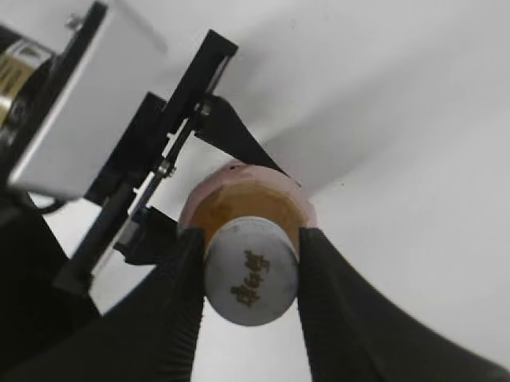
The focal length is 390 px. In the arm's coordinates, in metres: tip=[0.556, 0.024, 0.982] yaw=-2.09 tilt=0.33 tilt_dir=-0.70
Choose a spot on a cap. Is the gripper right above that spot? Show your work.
Cap: pixel (251, 273)
Going straight down, the gripper lands at: (253, 258)
Gap right in the picture ≈ -0.001 m
Gap up in the picture ≈ -0.002 m
Picture right, in the arm's axes = (cos(yaw), sin(yaw)) = (cos(-2.09), sin(-2.09)) = (-0.496, -0.868)
Picture up, in the arm's axes = (-sin(yaw), cos(yaw)) = (0.868, -0.496)
Move = gap right · picture right + gap up · picture up = -0.001 · (-0.496, -0.868) + (-0.002) · (0.868, -0.496) = (-0.001, 0.002) m
Goal = tip + move = (0.556, 0.024) + (-0.001, 0.002) = (0.555, 0.026) m
Distance to move = √((-0.001)² + 0.002²) = 0.002 m
Lined up (within 0.02 m)? 0.002 < 0.02, so yes
